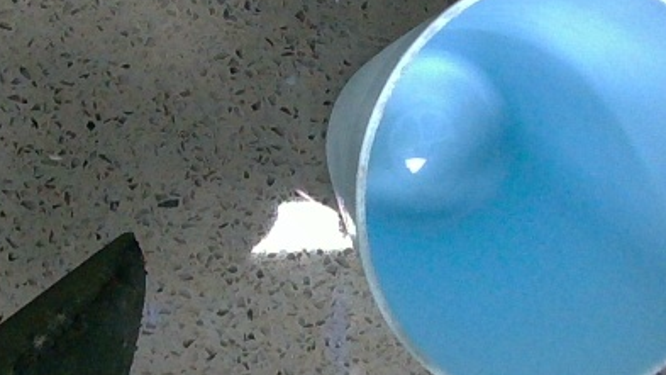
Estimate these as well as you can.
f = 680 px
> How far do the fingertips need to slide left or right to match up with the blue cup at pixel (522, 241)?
Probably 3.2 centimetres right.
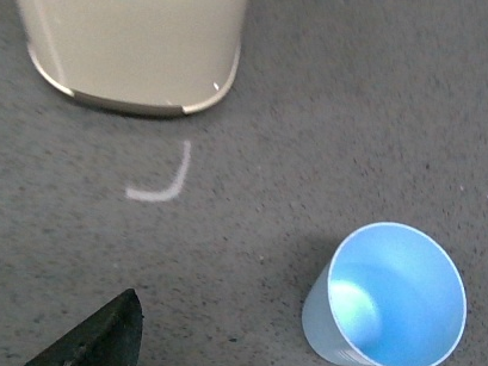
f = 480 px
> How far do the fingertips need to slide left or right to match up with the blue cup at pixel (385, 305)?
Probably 5.1 centimetres right.
